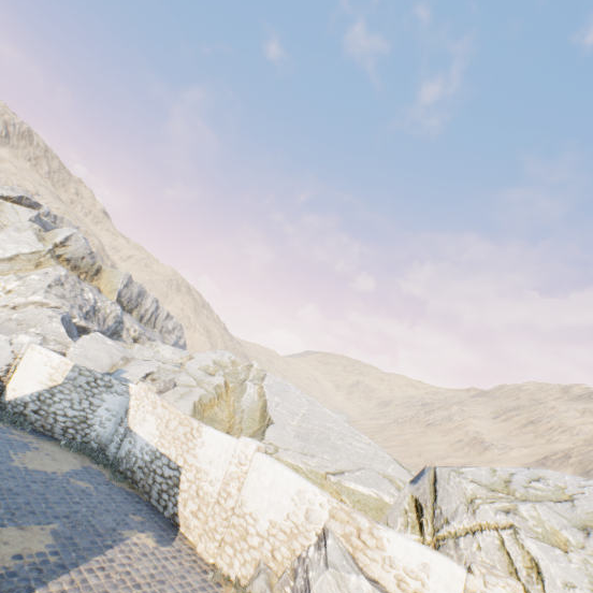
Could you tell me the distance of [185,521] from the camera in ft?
33.3

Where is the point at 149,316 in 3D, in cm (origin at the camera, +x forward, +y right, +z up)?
(3891, -1700, -242)

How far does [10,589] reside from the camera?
18.9ft

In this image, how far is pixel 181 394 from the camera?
17.1 m

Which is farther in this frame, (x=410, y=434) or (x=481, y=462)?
(x=410, y=434)

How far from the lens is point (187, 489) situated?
10.7m

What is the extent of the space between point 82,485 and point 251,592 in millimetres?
6344

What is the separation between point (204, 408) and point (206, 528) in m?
7.83

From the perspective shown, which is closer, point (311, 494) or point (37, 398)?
point (311, 494)

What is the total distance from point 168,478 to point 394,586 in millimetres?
7720

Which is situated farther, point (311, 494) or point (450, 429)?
point (450, 429)

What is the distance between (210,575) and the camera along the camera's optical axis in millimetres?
8288

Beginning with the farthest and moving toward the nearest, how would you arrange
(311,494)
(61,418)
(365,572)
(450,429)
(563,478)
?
(450,429), (61,418), (563,478), (311,494), (365,572)

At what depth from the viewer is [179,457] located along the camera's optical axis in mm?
11398

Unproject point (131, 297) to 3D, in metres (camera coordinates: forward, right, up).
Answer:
(36.08, -17.72, -0.18)

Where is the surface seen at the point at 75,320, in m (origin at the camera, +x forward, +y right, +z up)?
(24.14, -15.99, -1.82)

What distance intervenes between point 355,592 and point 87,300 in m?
28.0

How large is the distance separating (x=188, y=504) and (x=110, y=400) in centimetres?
621

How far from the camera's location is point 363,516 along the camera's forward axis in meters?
7.79

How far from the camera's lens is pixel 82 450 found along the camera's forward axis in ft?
42.8

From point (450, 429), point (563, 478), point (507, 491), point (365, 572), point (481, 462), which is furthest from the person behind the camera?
point (450, 429)

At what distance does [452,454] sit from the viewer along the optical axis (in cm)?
5740

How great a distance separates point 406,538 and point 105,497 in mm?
8899
